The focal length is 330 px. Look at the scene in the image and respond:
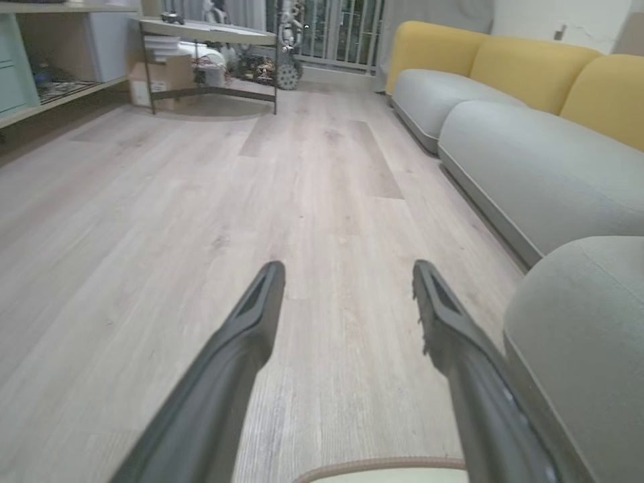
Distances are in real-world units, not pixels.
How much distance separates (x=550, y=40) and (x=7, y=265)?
3.051 meters

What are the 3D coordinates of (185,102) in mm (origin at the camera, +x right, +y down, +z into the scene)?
(-860, -879, 2124)

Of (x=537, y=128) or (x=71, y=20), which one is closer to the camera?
(x=537, y=128)

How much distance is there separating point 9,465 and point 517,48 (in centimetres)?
277.7

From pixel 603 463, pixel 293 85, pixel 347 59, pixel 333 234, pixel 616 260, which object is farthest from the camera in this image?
pixel 347 59

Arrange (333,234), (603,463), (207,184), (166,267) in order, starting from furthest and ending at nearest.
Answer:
(207,184) → (333,234) → (166,267) → (603,463)

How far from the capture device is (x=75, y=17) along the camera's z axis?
1.524 metres

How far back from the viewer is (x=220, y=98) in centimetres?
237.0

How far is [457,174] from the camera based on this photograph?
1436 mm

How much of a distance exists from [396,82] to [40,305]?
2761mm

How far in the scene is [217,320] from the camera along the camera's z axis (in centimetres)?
75.8

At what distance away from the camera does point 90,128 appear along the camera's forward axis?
165.7 centimetres

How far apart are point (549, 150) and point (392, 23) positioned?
287.1 centimetres

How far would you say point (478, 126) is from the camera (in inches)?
51.25

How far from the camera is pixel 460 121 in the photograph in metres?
1.454

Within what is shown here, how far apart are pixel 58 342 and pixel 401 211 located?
3.449 feet

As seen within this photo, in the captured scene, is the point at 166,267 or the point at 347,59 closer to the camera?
the point at 166,267

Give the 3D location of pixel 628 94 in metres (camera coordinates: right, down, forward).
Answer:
(1.272, -0.612, 1.177)

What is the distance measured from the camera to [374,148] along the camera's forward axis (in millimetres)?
1849

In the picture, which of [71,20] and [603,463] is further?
[71,20]

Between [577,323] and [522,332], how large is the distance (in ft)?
0.390

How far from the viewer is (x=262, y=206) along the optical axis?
1186 millimetres

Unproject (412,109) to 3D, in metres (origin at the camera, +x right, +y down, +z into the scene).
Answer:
(0.597, -0.875, 2.086)
